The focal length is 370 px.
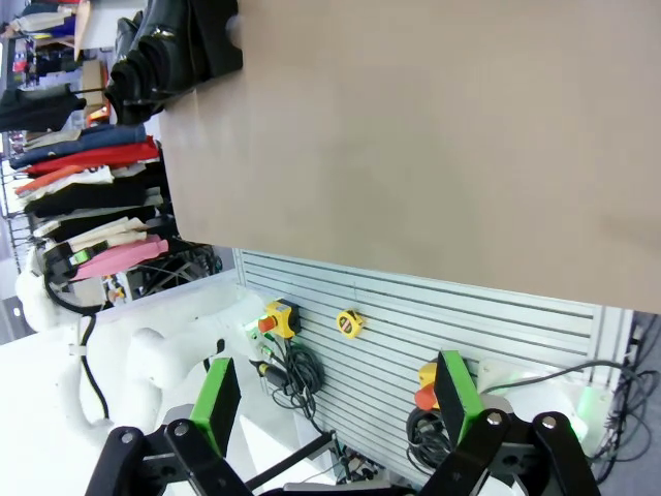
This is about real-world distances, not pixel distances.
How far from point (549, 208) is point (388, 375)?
1.816 feet

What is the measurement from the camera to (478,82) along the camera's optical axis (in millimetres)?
348

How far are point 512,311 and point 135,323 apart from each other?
1.872 m

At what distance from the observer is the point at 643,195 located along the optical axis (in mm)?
254

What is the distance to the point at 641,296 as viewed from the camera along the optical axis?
0.275 meters

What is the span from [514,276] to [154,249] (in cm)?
187.8

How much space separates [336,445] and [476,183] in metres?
0.850

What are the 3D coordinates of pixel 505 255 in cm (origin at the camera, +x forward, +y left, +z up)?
(38.5, -19.5, 0.0)

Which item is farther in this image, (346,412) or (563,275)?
(346,412)

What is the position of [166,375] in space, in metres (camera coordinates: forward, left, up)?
(0.821, 0.399, -0.293)

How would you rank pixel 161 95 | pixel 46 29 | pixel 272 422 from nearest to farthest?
pixel 161 95 < pixel 272 422 < pixel 46 29

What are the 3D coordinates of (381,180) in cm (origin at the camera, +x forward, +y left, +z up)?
(48.5, -6.8, 10.0)

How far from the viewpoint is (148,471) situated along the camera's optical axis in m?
0.101

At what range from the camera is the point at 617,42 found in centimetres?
22.6

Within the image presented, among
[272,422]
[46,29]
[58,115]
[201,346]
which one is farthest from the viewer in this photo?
[46,29]

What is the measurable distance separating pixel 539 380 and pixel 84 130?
201.6cm

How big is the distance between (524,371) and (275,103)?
2.001ft

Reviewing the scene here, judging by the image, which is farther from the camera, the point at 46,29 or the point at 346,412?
the point at 46,29

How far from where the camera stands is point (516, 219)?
364mm

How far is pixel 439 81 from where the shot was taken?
1.247 feet

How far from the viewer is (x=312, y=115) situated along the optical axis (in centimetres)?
54.2

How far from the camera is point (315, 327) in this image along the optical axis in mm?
934
